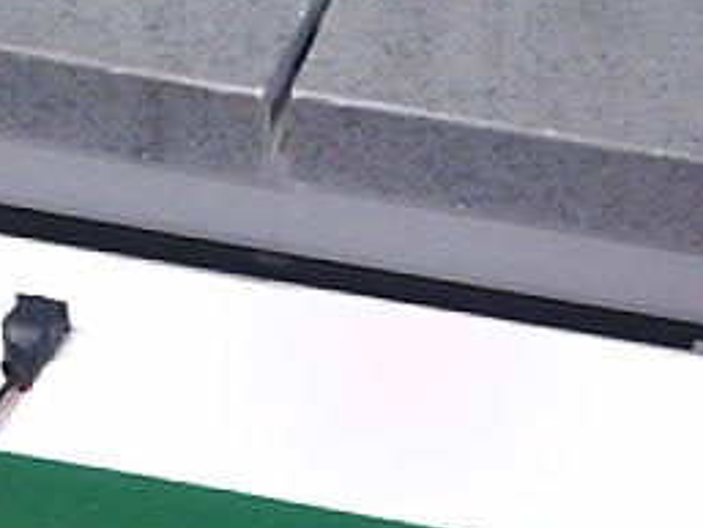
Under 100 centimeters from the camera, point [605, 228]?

Yes.

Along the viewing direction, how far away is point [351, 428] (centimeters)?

~49.6 centimeters.

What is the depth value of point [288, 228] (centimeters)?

~54.8 centimeters.

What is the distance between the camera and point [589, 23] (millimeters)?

~548 millimeters.

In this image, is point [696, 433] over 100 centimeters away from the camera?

No.

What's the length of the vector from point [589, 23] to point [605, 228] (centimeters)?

~9.5 centimeters.

